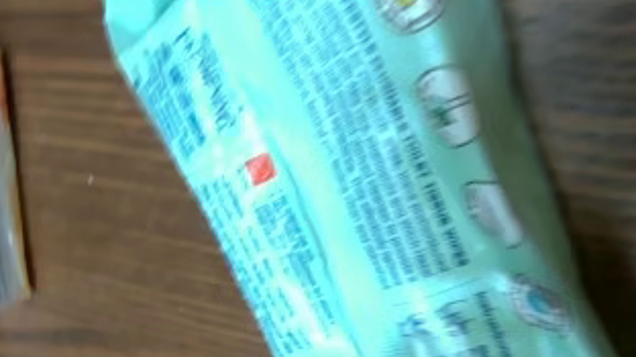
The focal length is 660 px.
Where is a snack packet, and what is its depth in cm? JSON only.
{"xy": [312, 56], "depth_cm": 11.3}
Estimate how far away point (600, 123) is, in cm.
12.0
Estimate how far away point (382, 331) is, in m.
0.124
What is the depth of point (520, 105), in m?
0.124
